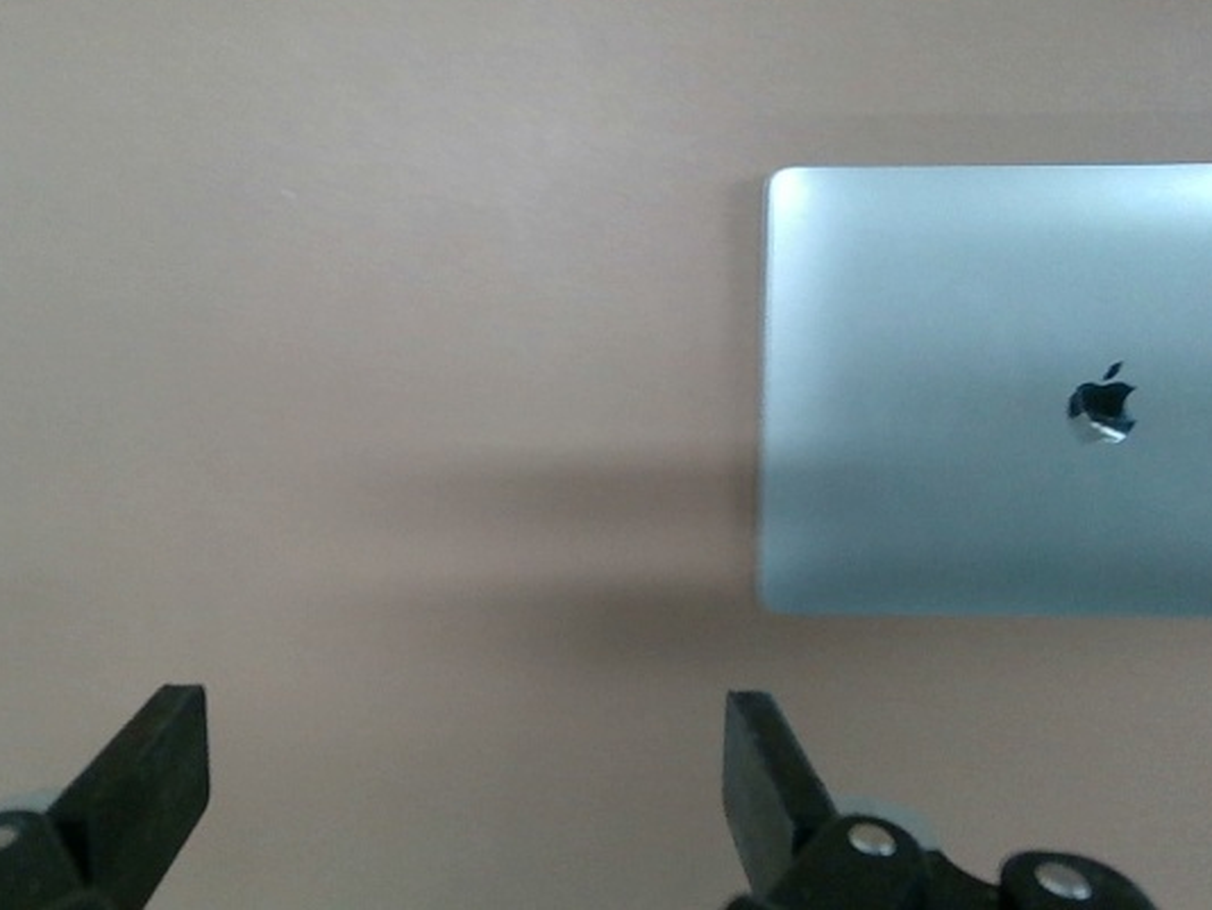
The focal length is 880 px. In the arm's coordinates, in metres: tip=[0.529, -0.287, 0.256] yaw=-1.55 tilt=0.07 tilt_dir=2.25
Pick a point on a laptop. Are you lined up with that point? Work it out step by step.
Laptop: at (1004, 355)
Where the gripper would land: (534, 433)
Error right in the image ≈ 0.217 m
Error up in the image ≈ 0.036 m
Image right, in the arm's axes = (cos(yaw), sin(yaw)) = (cos(-1.55), sin(-1.55)) = (0.021, -1.000)
Image up, in the arm's axes = (-sin(yaw), cos(yaw)) = (1.000, 0.021)
Move = error right × image right + error up × image up = 0.217 × (0.021, -1.000) + 0.036 × (1.000, 0.021) = (0.041, -0.216) m
New position = tip + move = (0.529, -0.287) + (0.041, -0.216) = (0.570, -0.503) m
Length of the move = √(0.041² + (-0.216)²) = 0.220 m
Lined up (within 0.02 m)? 0.220 ≥ 0.02, so no
